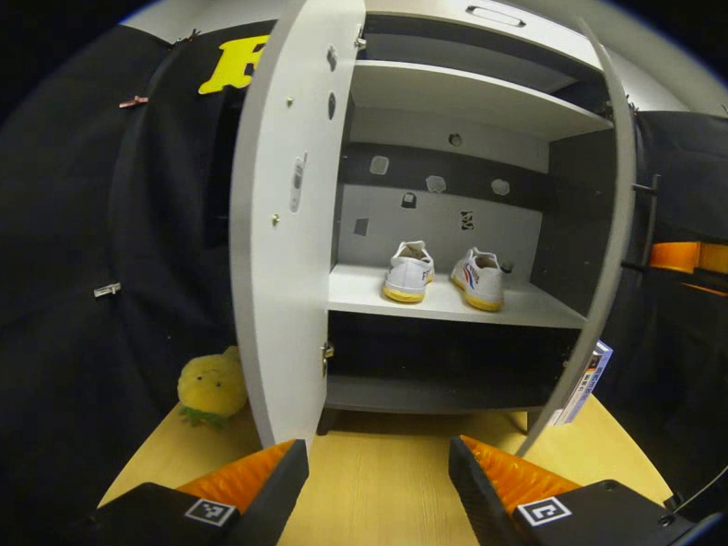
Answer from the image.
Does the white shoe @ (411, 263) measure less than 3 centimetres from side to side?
No.

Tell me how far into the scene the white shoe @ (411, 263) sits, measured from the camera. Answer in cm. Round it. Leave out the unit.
44

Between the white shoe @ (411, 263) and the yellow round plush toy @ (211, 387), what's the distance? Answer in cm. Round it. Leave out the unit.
46

